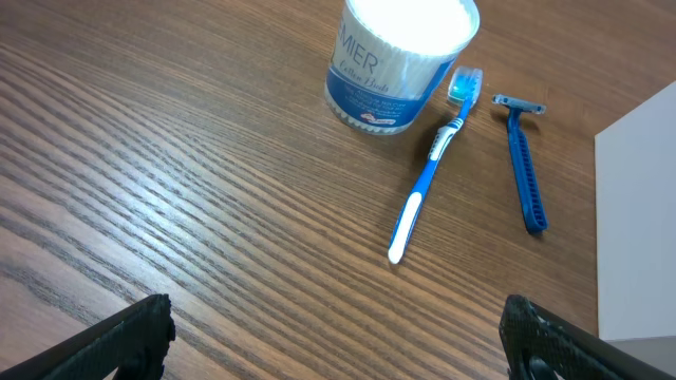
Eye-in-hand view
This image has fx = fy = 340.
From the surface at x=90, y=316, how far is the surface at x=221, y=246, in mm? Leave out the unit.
67
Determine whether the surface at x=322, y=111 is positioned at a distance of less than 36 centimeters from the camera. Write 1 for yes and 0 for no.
1
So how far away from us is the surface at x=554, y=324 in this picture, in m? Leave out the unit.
0.074
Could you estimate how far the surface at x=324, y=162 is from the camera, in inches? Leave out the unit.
9.0
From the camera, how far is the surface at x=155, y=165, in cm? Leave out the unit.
20.3
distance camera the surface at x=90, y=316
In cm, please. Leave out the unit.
16.1
